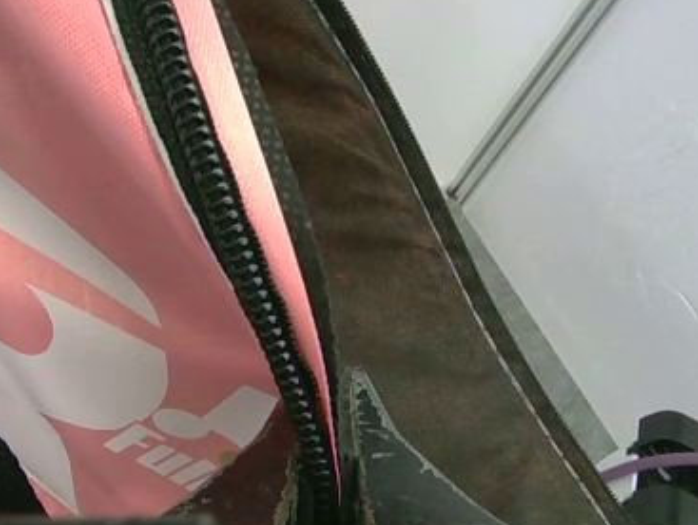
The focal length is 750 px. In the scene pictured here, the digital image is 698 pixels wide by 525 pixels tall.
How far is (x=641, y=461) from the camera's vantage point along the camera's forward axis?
424mm

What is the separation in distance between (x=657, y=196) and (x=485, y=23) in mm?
300

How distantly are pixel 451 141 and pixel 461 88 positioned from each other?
0.099 metres

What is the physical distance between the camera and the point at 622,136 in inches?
37.70

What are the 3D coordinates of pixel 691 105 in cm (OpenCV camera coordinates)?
(40.0, -18.3, 87.9)

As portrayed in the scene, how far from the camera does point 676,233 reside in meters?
0.907

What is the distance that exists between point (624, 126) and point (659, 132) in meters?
0.049

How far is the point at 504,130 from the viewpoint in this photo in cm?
109.6

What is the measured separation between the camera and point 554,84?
3.390ft

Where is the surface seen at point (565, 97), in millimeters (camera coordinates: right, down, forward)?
(293, -222, 1021)

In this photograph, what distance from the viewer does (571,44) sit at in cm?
99.7

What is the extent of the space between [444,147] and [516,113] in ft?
0.369

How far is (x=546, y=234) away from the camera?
1062mm

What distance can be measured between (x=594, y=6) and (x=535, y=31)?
0.077 meters

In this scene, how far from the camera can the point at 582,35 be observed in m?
0.988

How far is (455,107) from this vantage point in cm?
103.5

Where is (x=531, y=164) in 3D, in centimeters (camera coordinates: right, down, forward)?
(26.1, -13.9, 107.8)
